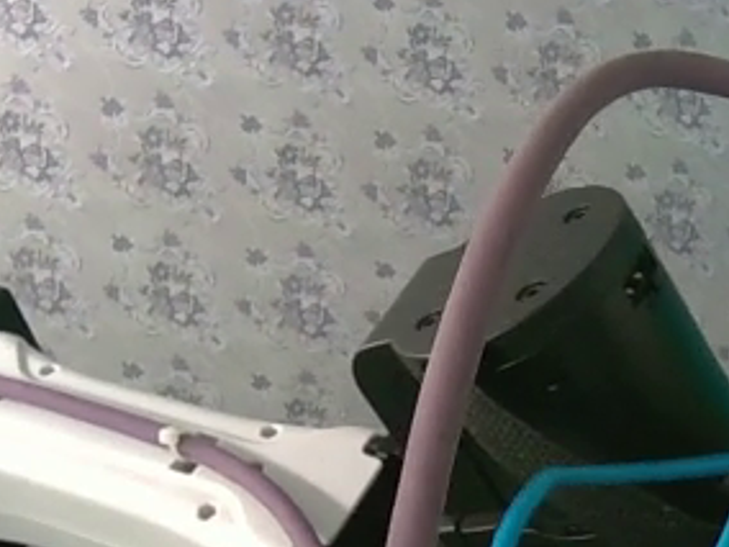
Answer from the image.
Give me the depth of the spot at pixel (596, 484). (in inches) 7.3
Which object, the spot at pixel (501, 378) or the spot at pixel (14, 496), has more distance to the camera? spot at pixel (14, 496)
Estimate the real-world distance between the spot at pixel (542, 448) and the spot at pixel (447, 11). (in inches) 20.3
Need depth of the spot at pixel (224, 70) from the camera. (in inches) 26.5
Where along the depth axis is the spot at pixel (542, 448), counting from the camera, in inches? 7.7
